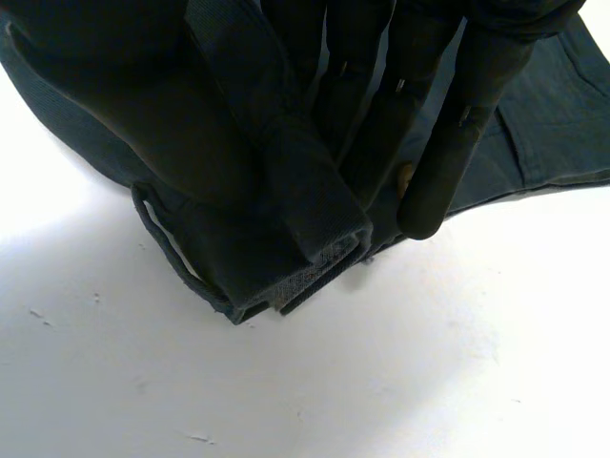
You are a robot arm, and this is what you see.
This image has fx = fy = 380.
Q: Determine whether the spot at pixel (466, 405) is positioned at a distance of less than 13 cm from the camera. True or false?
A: false
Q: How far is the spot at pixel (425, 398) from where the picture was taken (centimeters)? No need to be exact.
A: about 20 cm
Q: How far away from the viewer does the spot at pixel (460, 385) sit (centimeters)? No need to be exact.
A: about 21 cm
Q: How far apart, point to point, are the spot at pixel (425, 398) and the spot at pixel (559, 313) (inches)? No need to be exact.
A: about 4 in
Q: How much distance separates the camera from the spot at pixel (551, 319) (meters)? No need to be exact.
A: about 0.23 m
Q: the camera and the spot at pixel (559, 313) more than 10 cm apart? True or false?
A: true
